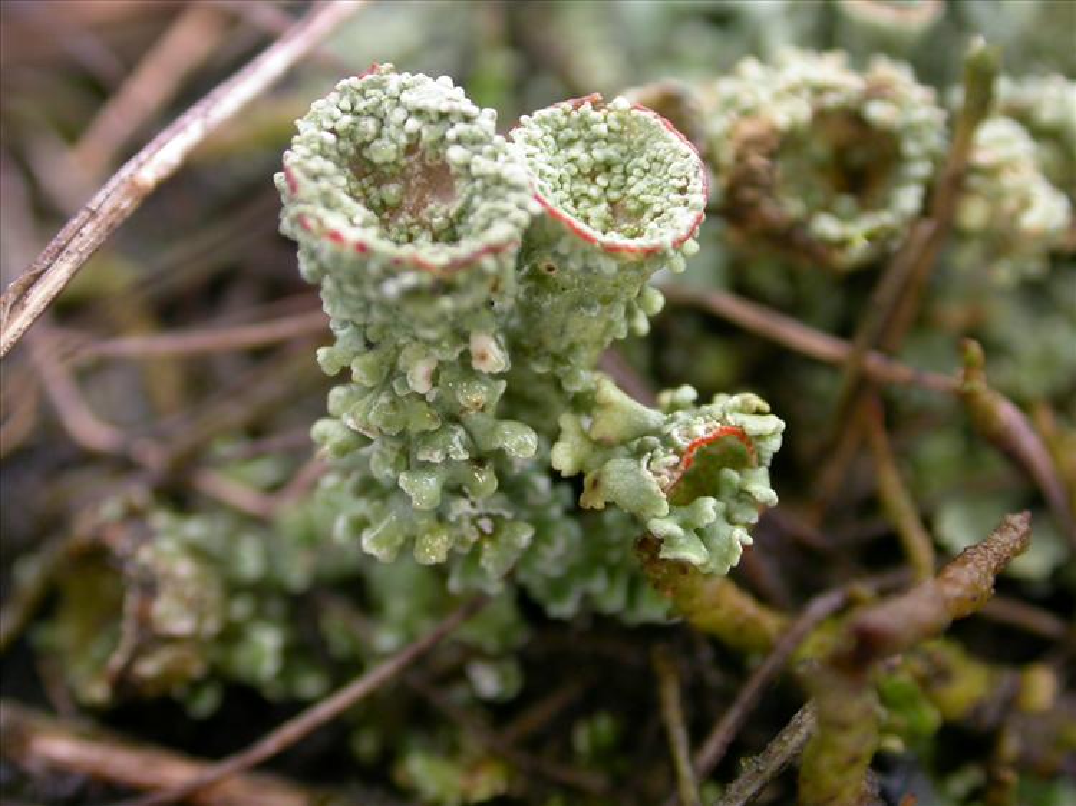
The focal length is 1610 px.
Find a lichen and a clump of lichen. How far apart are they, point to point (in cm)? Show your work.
Lichen: pixel (821, 154), depth ≈ 5.7 cm
Clump of lichen: pixel (475, 299), depth ≈ 4.1 cm
Difference in the image plane ≈ 1.3 cm
Depth difference = 5.7 - 4.1 = 1.6 cm
Total distance = sqrt(difference in the image plane^2 + depth difference^2) = sqrt(1.3^2 + 1.6^2) = 2.1 cm
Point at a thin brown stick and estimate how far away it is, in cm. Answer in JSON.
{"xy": [907, 271], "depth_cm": 5.7}
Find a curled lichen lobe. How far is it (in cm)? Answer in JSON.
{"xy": [403, 174], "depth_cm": 4.3}
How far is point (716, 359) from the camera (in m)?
0.060
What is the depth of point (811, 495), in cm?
5.9
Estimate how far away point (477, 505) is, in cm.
4.7
